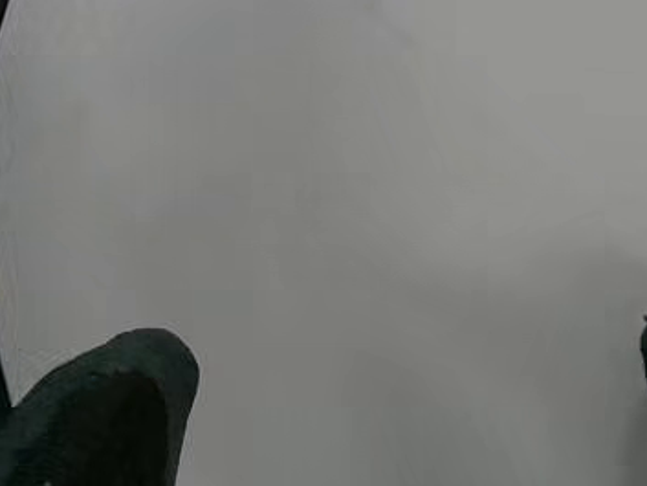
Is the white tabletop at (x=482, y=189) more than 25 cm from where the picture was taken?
No.
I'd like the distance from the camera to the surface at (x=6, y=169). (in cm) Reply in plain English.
33.8 cm.
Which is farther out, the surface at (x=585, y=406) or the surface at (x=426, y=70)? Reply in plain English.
My answer is the surface at (x=426, y=70).
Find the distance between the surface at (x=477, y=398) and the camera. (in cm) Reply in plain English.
About 12.7 cm from the camera.
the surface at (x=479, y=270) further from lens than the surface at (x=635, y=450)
Yes.
